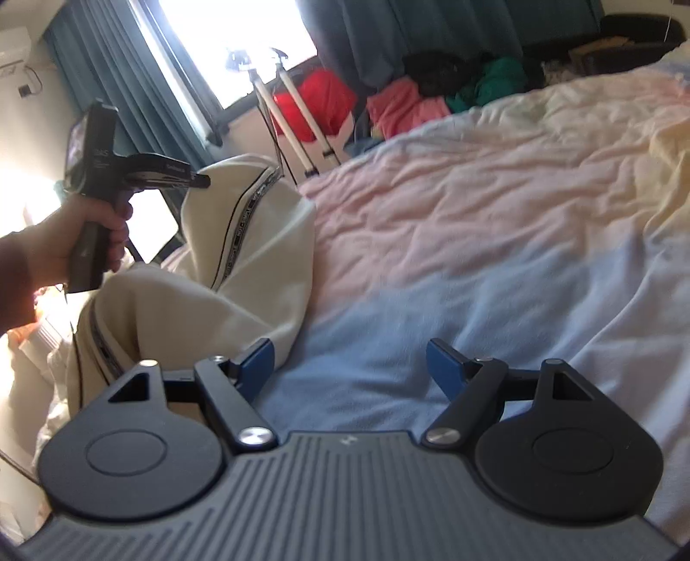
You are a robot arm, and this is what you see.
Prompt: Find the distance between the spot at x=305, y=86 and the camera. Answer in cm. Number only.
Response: 111.4

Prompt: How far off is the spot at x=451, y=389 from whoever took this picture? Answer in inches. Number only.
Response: 4.0

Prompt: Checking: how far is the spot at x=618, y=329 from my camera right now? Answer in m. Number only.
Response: 0.141

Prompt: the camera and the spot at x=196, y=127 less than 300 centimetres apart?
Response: yes

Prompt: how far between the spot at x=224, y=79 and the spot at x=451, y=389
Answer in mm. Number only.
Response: 1939

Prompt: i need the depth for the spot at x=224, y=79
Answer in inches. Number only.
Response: 58.9

